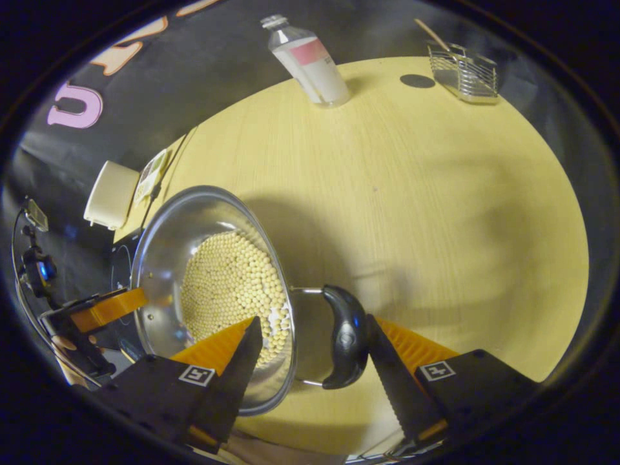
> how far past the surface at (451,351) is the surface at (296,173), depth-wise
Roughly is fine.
161 millimeters
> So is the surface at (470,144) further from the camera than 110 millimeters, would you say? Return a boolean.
true
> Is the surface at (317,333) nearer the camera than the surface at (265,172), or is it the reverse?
the surface at (317,333)
